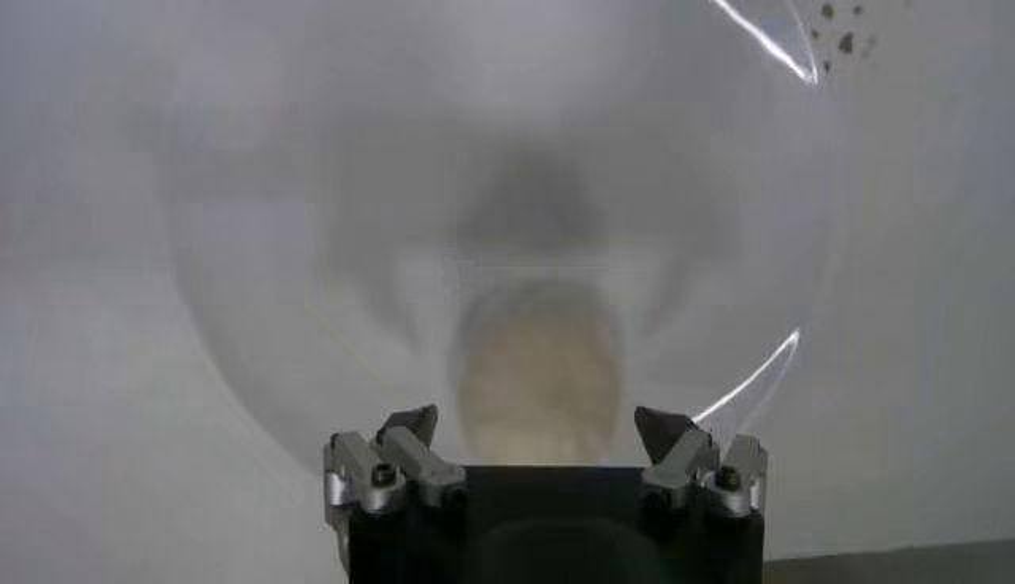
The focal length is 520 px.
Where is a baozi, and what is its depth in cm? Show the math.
Location: (536, 388)
Edge pixels: (457, 387), (619, 387)
Size in the image = 619 - 457 = 162 px
Real size ≈ 8.5 cm
Depth = focal length * real size / size in the image = 520 * 8.5 / 162 = 27.3 cm
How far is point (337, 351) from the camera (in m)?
0.258
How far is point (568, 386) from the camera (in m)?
0.271
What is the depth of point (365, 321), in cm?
25.9
